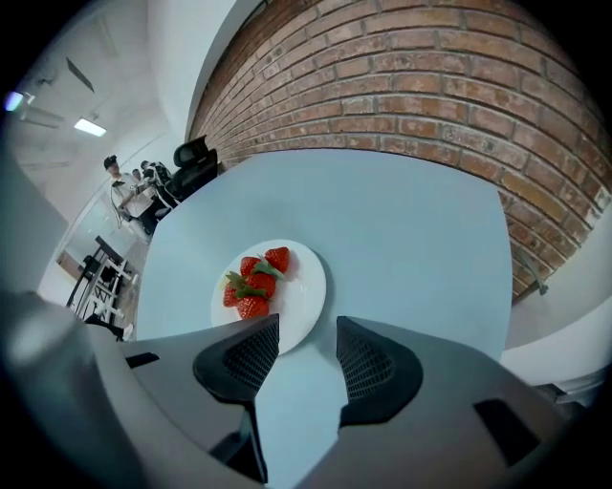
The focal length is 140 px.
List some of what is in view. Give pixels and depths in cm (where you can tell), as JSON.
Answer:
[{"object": "plate", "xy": [304, 285], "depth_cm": 15.6}, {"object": "table", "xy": [402, 210], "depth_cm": 19.8}, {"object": "brick wall", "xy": [431, 76]}]

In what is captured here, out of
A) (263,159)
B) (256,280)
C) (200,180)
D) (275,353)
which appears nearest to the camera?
(275,353)

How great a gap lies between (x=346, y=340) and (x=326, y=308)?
54 mm

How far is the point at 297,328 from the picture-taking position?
12.6 centimetres

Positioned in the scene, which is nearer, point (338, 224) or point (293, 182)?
point (338, 224)

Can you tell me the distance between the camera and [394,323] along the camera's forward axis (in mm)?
109

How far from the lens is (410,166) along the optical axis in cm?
28.5

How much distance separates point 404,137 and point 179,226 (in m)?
0.775

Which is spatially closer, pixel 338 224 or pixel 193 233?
pixel 338 224

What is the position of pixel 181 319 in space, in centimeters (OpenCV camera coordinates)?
(-19.3, 11.5, 16.6)

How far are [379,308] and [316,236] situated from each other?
0.125m

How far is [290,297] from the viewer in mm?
151

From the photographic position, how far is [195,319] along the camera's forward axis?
0.528 feet

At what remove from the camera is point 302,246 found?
189mm

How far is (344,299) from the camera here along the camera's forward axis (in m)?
0.139

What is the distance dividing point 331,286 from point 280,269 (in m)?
0.061

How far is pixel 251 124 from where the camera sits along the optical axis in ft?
2.367

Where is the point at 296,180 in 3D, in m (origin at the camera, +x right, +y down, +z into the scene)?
(-0.025, -0.169, 0.362)
